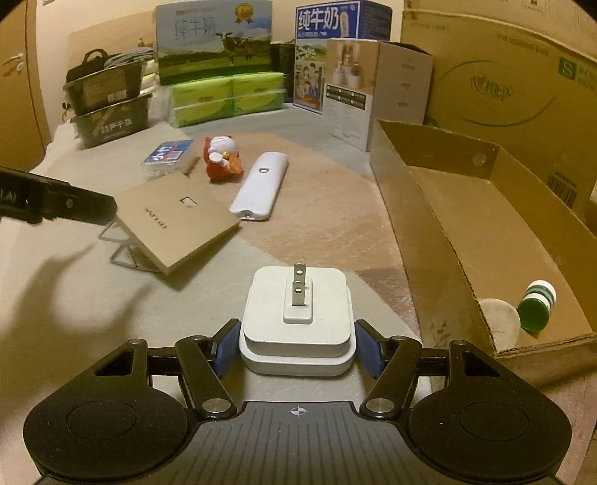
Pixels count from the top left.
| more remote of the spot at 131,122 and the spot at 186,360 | the spot at 131,122 |
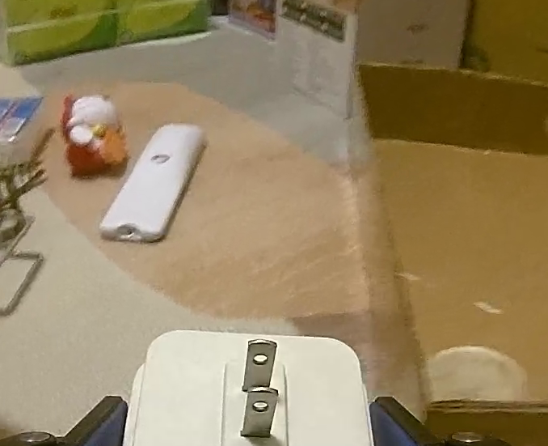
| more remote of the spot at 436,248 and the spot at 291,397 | the spot at 436,248 |
